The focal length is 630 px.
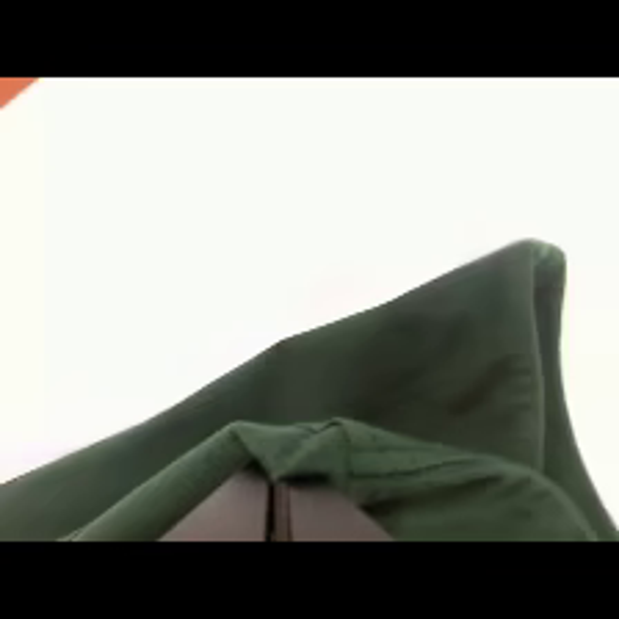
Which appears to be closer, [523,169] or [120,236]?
[523,169]

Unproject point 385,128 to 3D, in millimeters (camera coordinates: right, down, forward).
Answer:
(49, -91, 268)

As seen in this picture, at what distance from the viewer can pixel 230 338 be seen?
0.974ft

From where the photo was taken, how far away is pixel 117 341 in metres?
0.332

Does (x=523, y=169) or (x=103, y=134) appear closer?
(x=523, y=169)

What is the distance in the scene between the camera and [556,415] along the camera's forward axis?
0.225 m

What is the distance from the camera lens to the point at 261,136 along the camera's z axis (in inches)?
11.75

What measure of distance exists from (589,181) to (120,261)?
222 mm

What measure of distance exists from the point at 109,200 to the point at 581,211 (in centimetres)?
23.2

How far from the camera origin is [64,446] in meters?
0.346

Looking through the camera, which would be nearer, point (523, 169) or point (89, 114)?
point (523, 169)

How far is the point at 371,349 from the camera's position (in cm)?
24.6

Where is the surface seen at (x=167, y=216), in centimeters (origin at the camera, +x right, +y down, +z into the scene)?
(-5.2, -6.5, 32.3)

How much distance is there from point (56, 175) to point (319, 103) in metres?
0.166

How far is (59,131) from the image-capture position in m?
0.366

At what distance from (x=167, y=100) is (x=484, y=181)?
0.560ft

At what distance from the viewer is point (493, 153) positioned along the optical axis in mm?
245

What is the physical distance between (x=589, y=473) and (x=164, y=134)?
0.819 ft

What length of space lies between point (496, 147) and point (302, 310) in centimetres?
10.1

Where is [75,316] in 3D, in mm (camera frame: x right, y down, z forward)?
(-106, -15, 349)

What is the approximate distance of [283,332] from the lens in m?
0.284
